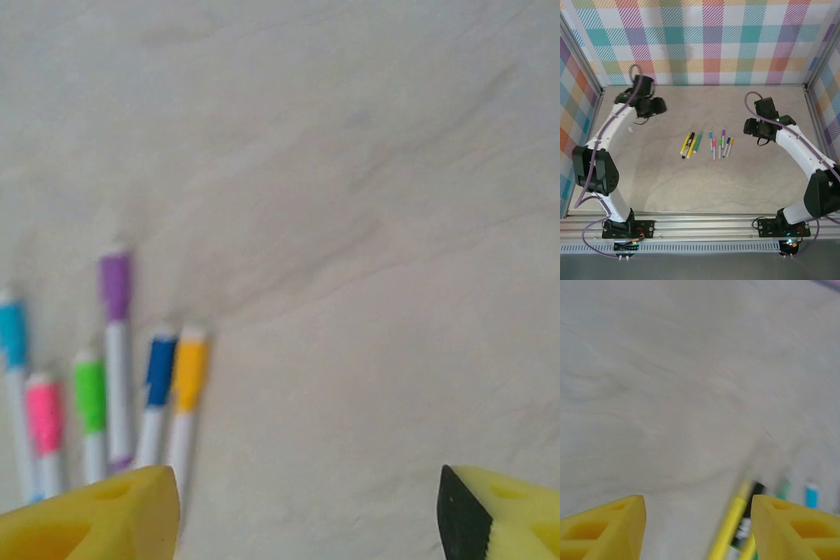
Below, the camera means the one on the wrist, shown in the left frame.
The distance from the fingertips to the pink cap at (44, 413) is 20.8 cm.
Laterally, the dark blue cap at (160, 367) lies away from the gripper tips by 7.1 cm to the left.
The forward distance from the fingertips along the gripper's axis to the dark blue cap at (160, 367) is 13.4 cm.
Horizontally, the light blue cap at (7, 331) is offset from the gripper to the left.
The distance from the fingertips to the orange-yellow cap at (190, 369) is 15.6 cm.
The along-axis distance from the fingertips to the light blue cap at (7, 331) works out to 15.8 cm.
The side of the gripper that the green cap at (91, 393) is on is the left.
